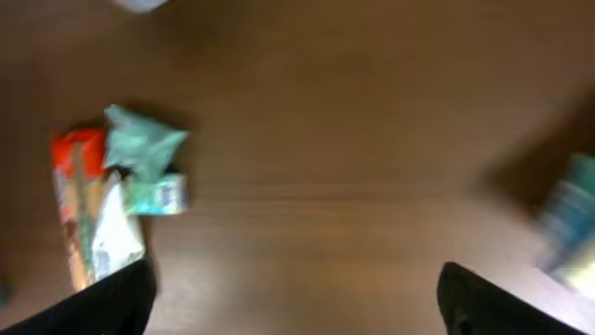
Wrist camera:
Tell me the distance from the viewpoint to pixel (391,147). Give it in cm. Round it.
32

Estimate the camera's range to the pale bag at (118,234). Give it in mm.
414

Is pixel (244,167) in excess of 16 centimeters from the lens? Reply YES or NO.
YES

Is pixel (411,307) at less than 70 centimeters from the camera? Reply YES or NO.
YES

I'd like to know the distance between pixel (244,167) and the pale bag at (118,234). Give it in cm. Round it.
21

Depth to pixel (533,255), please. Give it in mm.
283

